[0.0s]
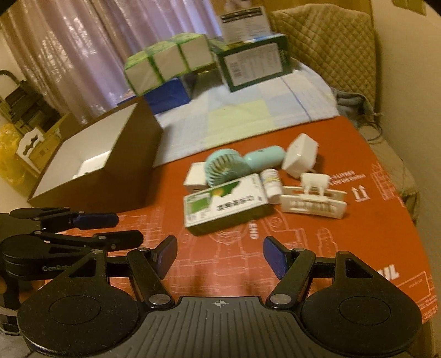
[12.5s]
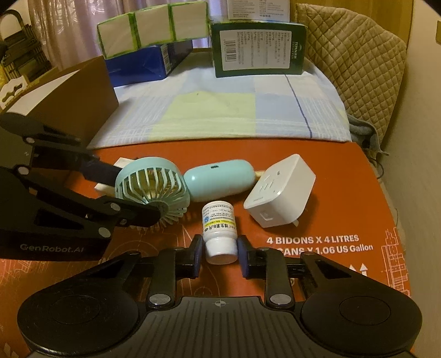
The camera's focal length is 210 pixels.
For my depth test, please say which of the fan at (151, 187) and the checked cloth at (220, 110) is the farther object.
The checked cloth.
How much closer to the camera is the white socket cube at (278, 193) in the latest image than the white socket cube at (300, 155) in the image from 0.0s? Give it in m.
0.113 m.
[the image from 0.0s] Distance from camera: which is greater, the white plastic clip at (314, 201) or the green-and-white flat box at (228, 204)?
The green-and-white flat box.
